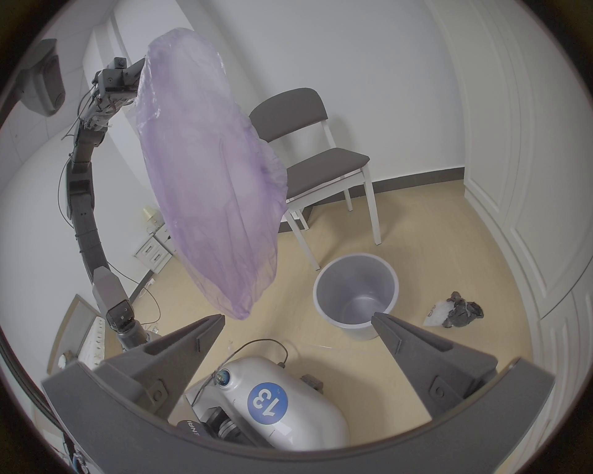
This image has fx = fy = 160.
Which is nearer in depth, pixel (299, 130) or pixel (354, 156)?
Pixel (354, 156).

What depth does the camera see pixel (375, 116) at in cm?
73.4 cm.

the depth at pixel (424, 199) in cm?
80.8 cm.

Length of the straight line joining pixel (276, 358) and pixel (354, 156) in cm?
83.9 cm.

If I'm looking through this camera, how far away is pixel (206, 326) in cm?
6.8 cm.

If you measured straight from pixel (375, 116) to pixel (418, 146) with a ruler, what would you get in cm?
33.2 cm.

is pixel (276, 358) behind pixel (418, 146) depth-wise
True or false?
False.

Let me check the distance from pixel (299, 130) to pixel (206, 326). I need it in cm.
113.3 cm.

